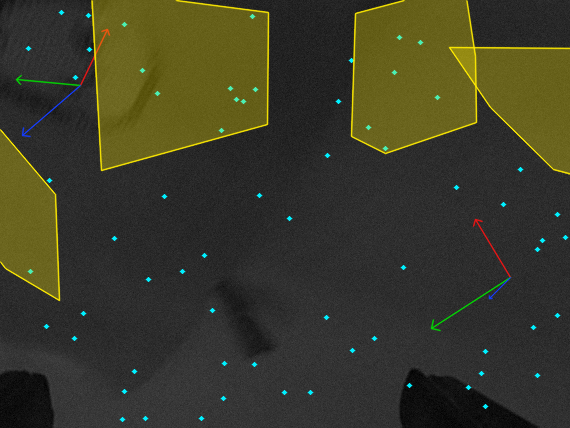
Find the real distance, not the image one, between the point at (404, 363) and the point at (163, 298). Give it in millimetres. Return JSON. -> {"estimate_mm": 81}
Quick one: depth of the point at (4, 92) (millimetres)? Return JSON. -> {"estimate_mm": 196}
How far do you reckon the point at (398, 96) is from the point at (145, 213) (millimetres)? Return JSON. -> {"estimate_mm": 77}
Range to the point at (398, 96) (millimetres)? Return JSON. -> {"estimate_mm": 192}
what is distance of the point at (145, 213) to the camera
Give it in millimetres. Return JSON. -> {"estimate_mm": 220}
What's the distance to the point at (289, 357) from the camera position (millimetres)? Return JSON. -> {"estimate_mm": 258}
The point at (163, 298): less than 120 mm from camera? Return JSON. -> {"estimate": false}
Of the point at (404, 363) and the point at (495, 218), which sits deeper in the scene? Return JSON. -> {"estimate": "point at (404, 363)"}
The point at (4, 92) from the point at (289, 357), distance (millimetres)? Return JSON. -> {"estimate_mm": 124}
